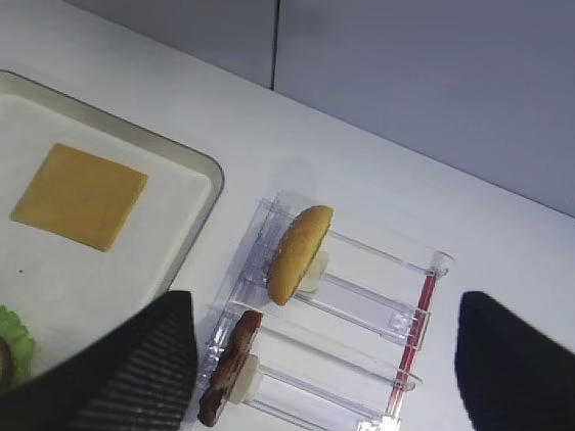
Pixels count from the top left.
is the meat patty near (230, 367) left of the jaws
Yes
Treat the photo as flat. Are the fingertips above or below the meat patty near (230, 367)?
Above
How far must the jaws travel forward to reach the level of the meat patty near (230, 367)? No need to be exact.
19 cm
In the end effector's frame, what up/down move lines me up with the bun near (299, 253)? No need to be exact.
Down: 10 cm
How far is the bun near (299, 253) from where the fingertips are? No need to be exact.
27 cm
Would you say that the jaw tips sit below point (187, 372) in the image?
No
